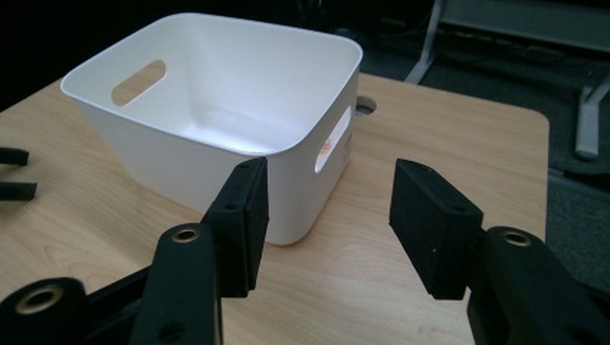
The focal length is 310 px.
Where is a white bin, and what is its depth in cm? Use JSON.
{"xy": [248, 98], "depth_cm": 43.2}
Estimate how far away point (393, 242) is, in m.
0.324
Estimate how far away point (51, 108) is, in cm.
52.1
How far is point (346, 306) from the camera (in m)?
0.286
